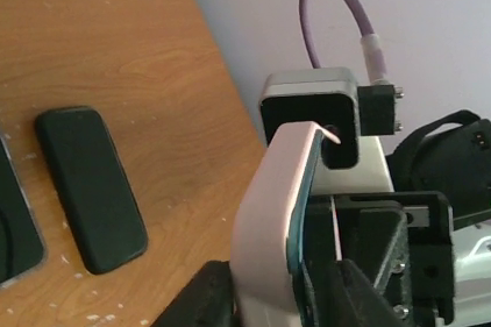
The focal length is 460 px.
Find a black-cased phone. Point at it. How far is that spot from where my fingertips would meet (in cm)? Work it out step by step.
Where the fingertips would meet: pixel (279, 287), depth ≈ 9.5 cm
Black-cased phone: pixel (86, 171), depth ≈ 41.1 cm
Forward = object depth - fingertip depth = 41.1 - 9.5 = 31.6 cm
Right of the fingertips ≈ -17.0 cm
Down from the fingertips ≈ 1.1 cm
Straight-line distance = sqrt(forward^2 + right^2 + down^2) = sqrt(31.6^2 + (-17.0)^2 + 1.1^2) = 35.9 cm
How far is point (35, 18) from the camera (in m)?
0.44
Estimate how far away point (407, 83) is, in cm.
76.7
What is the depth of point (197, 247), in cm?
53.5
